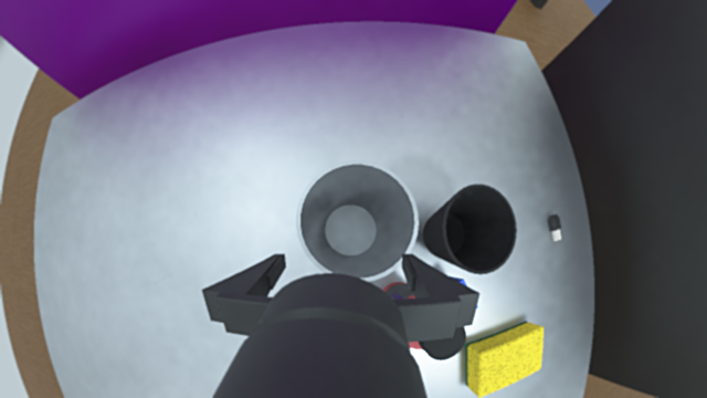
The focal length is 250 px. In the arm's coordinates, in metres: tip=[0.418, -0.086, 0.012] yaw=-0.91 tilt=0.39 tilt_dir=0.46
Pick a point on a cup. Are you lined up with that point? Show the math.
Cup: at (357, 220)
Going straight down, the gripper lands at: (340, 256)
Offset right in the image ≈ 0.018 m
Offset up in the image ≈ 0.039 m
Image right, in the arm's axes = (cos(yaw), sin(yaw)) = (cos(-0.91), sin(-0.91)) = (0.614, -0.790)
Image up, in the arm's axes = (-sin(yaw), cos(yaw)) = (0.790, 0.614)
Move = offset right × image right + offset up × image up = 0.018 × (0.614, -0.790) + 0.039 × (0.790, 0.614) = (0.042, 0.010) m
Target = tip + move = (0.418, -0.086) + (0.042, 0.010) = (0.460, -0.076) m
Distance to move = √(0.042² + 0.010²) = 0.043 m
Lined up (within 0.02 m)? 0.043 ≥ 0.02, so no
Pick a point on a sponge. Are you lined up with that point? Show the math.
Sponge: at (503, 358)
Going straight down, the gripper lands at: (340, 256)
Offset right in the image ≈ 0.188 m
Offset up in the image ≈ -0.133 m
Image right, in the arm's axes = (cos(yaw), sin(yaw)) = (cos(-0.91), sin(-0.91)) = (0.614, -0.790)
Image up, in the arm's axes = (-sin(yaw), cos(yaw)) = (0.790, 0.614)
Move = offset right × image right + offset up × image up = 0.188 × (0.614, -0.790) + (-0.133) × (0.790, 0.614) = (0.010, -0.230) m
Target = tip + move = (0.418, -0.086) + (0.010, -0.230) = (0.428, -0.316) m
Distance to move = √(0.010² + (-0.230)²) = 0.230 m
Lined up (within 0.02 m)? 0.230 ≥ 0.02, so no
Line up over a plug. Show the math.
Plug: at (555, 226)
Going straight down, the gripper lands at: (340, 256)
Offset right in the image ≈ 0.303 m
Offset up in the image ≈ 0.024 m
Image right, in the arm's axes = (cos(yaw), sin(yaw)) = (cos(-0.91), sin(-0.91)) = (0.614, -0.790)
Image up, in the arm's axes = (-sin(yaw), cos(yaw)) = (0.790, 0.614)
Move = offset right × image right + offset up × image up = 0.303 × (0.614, -0.790) + 0.024 × (0.790, 0.614) = (0.205, -0.225) m
Target = tip + move = (0.418, -0.086) + (0.205, -0.225) = (0.623, -0.311) m
Distance to move = √(0.205² + (-0.225)²) = 0.304 m
Lined up already (within 0.02 m)? 0.304 ≥ 0.02, so no
